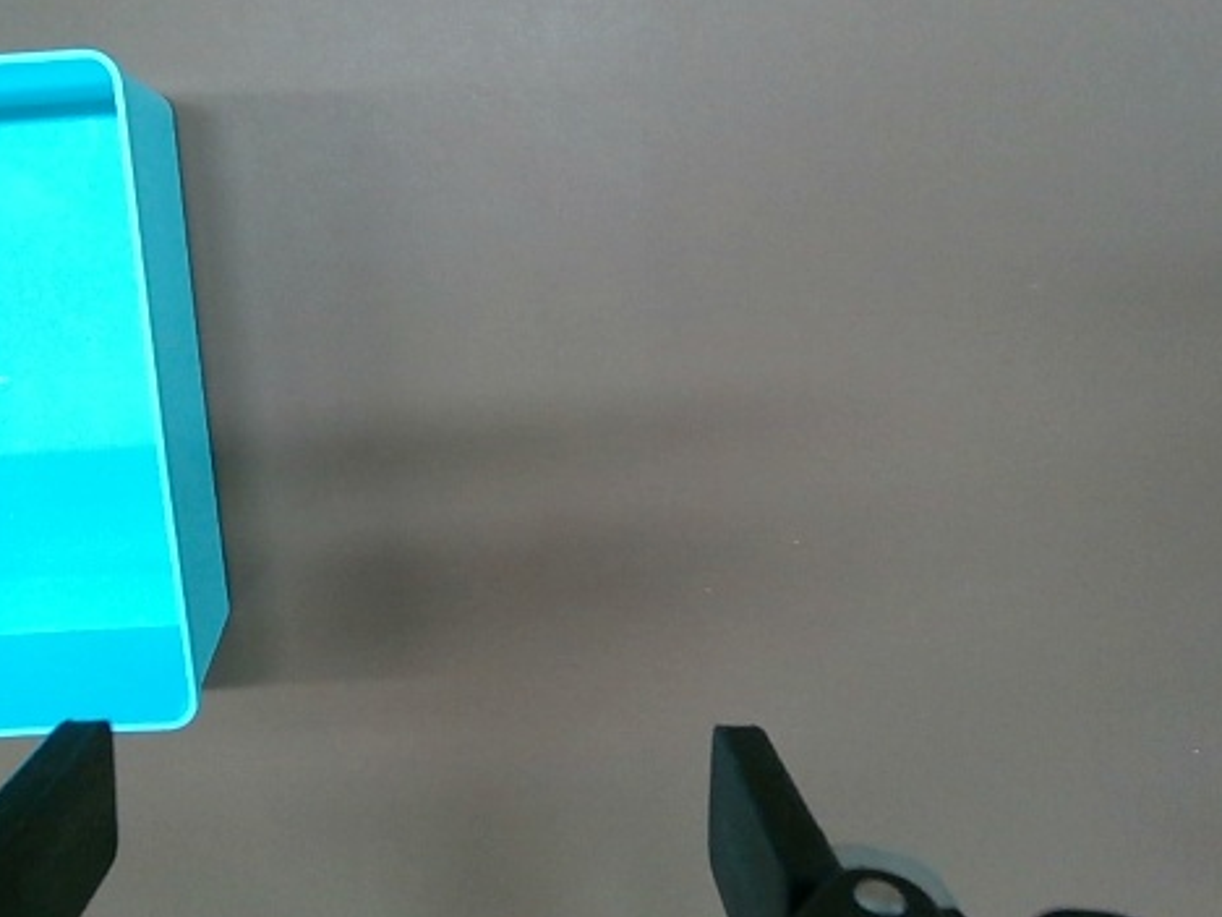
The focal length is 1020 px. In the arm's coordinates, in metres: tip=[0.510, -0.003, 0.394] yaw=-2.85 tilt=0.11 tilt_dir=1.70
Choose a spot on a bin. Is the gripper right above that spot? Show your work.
Bin: at (173, 411)
Spot straight below the gripper: (475, 336)
Offset right in the picture ≈ -0.144 m
Offset up in the picture ≈ -0.021 m
Picture right, in the arm's axes = (cos(yaw), sin(yaw)) = (cos(-2.85), sin(-2.85)) = (-0.958, -0.287)
Picture up, in the arm's axes = (-sin(yaw), cos(yaw)) = (0.287, -0.958)
Move = offset right × picture right + offset up × picture up = -0.144 × (-0.958, -0.287) + (-0.021) × (0.287, -0.958) = (0.132, 0.061) m
New position = tip + move = (0.510, -0.003) + (0.132, 0.061) = (0.642, 0.058) m
Distance to move = √(0.132² + 0.061²) = 0.145 m
Lined up (within 0.02 m)? 0.145 ≥ 0.02, so no
